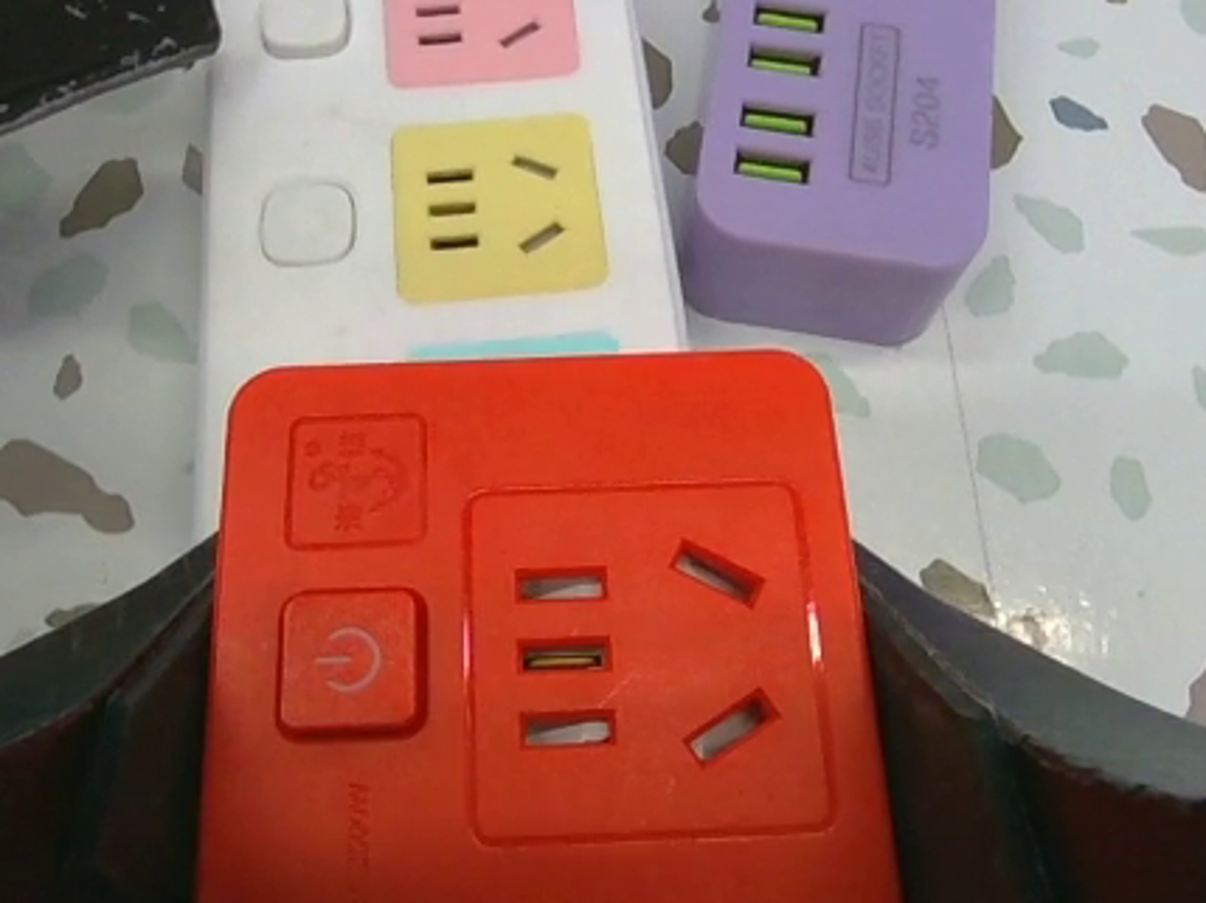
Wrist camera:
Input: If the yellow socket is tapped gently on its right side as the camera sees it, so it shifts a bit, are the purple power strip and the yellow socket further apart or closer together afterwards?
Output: further apart
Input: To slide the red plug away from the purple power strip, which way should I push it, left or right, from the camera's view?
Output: left
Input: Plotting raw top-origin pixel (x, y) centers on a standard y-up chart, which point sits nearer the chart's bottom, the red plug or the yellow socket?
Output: the yellow socket
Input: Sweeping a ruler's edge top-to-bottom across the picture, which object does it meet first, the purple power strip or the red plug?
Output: the purple power strip
